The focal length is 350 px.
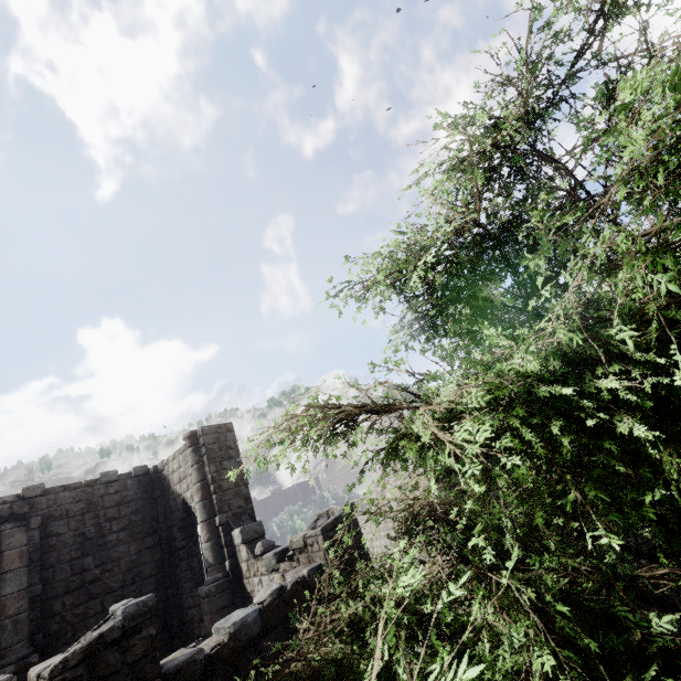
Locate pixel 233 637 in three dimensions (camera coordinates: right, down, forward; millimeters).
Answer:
(-1971, 5470, 6566)

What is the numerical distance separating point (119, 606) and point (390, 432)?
610 cm

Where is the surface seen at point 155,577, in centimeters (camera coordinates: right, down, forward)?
(-717, 918, 1380)

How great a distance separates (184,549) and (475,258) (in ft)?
50.2

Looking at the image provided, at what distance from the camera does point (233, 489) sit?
40.5 feet

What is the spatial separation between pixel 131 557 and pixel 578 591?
15510 millimetres

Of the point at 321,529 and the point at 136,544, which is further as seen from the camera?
the point at 136,544

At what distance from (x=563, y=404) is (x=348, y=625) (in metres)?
4.43

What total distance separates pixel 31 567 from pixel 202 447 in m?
6.35

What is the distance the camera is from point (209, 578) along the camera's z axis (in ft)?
36.3

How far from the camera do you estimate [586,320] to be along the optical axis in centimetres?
398

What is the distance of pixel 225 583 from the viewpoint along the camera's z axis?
10930mm

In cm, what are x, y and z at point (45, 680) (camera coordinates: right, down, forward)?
(-395, 456, 481)

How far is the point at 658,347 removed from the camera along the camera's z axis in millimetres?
2398

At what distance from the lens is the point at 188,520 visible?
13994 mm

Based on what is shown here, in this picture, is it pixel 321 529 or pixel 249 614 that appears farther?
pixel 321 529

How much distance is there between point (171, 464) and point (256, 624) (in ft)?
30.7

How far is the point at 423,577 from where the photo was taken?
14.5 feet

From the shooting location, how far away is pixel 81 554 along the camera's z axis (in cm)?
1275

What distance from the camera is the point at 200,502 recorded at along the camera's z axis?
39.0 ft

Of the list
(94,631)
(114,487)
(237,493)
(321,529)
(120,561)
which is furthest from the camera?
(114,487)

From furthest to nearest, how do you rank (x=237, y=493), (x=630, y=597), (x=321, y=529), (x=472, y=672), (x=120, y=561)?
1. (x=120, y=561)
2. (x=237, y=493)
3. (x=321, y=529)
4. (x=630, y=597)
5. (x=472, y=672)
